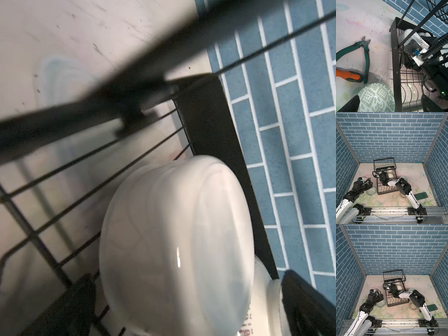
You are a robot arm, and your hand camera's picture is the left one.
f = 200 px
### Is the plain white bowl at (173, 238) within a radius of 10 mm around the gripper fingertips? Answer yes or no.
no

